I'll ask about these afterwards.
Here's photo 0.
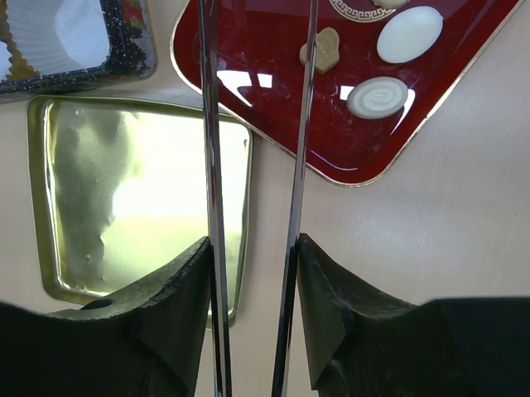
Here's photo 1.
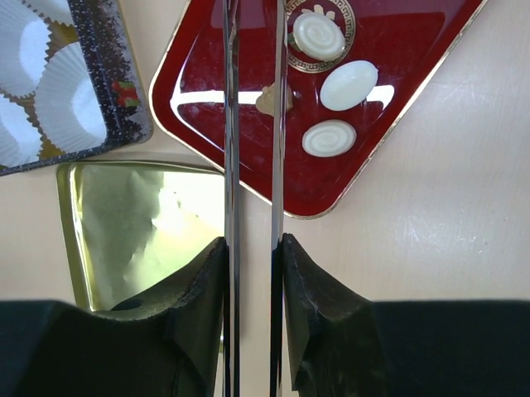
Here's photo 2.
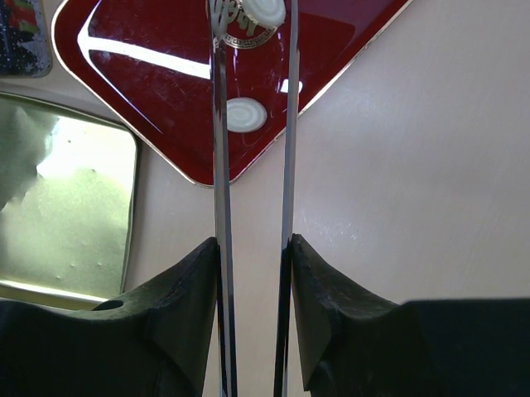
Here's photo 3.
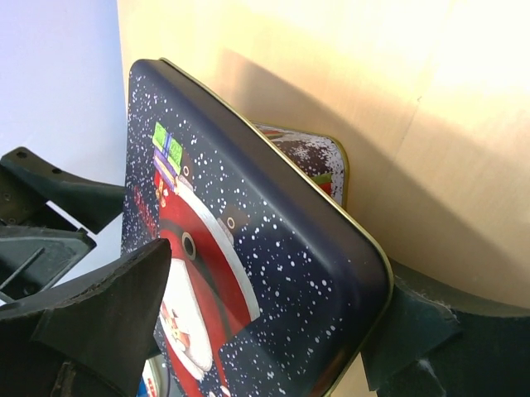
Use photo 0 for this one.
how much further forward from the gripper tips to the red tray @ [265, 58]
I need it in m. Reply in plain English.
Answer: Around 0.136 m to go.
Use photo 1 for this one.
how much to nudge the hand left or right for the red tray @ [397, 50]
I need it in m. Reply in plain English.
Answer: My estimate is 0.094 m right.
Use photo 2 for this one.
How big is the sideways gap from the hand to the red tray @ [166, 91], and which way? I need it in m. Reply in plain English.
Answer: It's 0.071 m left.
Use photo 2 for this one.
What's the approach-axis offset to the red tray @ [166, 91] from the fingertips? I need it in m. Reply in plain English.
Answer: Estimated 0.143 m.
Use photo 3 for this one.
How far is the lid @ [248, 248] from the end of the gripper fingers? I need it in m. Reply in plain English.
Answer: It's 0.041 m.
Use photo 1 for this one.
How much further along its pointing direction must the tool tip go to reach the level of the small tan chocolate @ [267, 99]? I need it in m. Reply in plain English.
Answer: 0.125 m along the approach axis.
